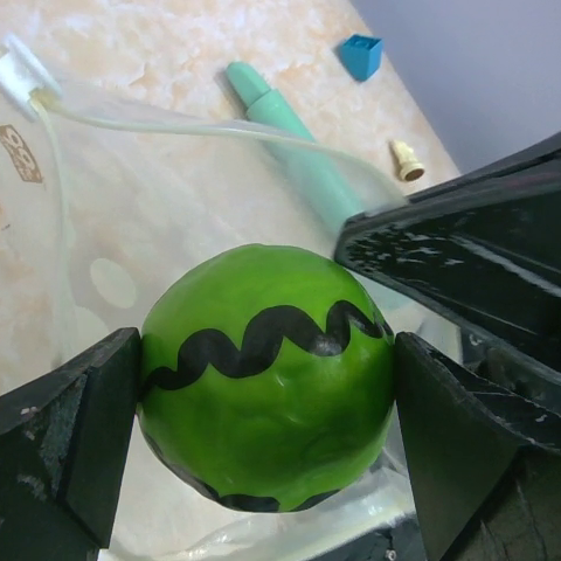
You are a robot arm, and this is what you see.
Does the glossy round green fruit at pixel (268, 402) fit in 10 cm of space side to side? Reply YES or NO. YES.
How far off is the glossy round green fruit at pixel (268, 402) from whoever took this picture? 12.3 cm.
